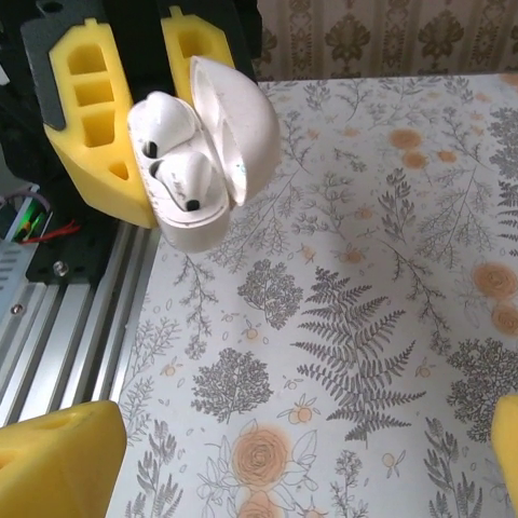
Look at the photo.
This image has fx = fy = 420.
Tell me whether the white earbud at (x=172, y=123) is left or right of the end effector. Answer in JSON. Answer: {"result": "left"}
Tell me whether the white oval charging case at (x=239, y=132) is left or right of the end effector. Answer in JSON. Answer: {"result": "left"}
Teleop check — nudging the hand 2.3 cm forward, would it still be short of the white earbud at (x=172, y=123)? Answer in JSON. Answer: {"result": true}
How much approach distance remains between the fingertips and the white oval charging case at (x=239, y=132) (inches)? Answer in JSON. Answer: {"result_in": 1.6}
